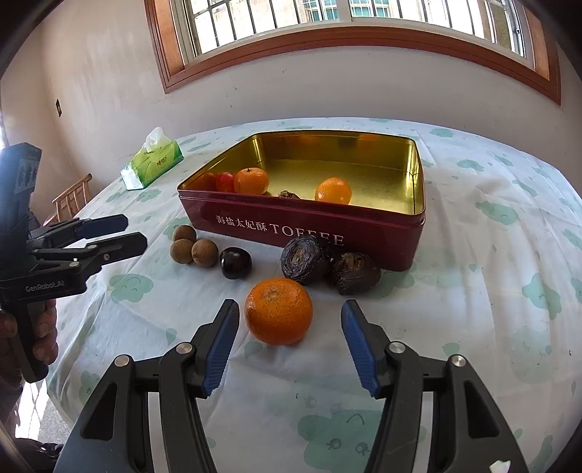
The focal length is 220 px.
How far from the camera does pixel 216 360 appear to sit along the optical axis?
0.078 meters

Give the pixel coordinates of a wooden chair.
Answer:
(71, 198)

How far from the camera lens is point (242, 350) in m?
0.132

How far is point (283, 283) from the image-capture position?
5.20 inches

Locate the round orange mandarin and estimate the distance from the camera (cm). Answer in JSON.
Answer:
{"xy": [279, 310], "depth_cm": 11.9}

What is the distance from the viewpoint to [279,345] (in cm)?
13.2

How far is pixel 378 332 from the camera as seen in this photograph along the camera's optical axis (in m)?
0.085

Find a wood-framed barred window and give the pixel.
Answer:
(357, 22)

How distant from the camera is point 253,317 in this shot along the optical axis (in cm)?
12.2

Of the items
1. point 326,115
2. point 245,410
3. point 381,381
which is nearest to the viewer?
point 381,381

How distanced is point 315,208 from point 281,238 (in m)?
0.047

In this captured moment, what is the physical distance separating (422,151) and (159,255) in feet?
1.383

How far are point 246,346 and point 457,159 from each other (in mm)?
415

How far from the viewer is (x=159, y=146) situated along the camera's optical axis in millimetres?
407

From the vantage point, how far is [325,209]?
5.90 inches

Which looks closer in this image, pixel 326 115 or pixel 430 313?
pixel 430 313

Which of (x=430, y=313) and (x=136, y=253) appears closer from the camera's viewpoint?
(x=430, y=313)

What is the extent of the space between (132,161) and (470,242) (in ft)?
1.949

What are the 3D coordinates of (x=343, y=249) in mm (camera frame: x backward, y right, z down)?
(-167, 41, 2)

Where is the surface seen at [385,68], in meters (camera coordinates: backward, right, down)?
(-0.444, 0.273, -0.510)
